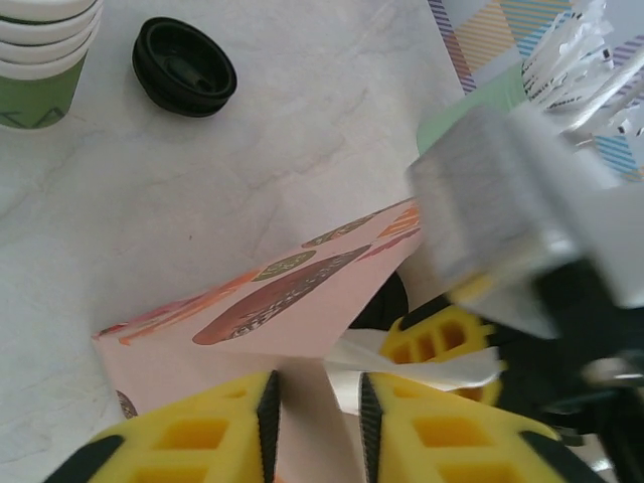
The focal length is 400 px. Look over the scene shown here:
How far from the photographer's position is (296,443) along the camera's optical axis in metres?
0.11

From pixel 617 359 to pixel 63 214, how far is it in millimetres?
336

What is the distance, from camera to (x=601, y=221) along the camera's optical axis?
6.2cm

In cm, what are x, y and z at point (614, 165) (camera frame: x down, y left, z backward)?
(-11.9, -45.9, -60.3)

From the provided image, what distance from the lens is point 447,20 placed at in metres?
0.74

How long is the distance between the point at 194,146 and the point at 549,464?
36.8 cm

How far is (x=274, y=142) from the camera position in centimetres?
42.3

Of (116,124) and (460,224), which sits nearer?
(460,224)

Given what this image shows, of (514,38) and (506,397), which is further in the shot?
(514,38)

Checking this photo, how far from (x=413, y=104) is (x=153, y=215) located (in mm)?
416

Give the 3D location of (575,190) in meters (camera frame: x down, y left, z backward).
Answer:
(-0.009, -0.043, -0.065)

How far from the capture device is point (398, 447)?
0.06 metres

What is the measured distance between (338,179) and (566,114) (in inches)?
10.24

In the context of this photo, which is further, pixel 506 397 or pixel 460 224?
pixel 506 397

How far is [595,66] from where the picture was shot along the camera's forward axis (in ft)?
1.49

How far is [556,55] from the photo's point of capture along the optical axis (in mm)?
397

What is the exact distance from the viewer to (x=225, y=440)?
6.2cm
